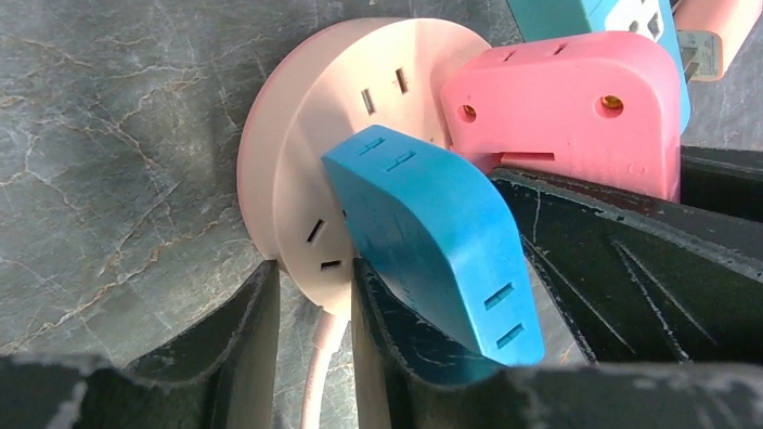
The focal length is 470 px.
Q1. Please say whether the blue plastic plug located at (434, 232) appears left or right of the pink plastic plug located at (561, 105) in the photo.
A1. Left.

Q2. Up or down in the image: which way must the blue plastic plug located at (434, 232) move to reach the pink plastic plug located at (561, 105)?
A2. Up.

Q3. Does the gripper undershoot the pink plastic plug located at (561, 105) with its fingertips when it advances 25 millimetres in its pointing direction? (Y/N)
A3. N.

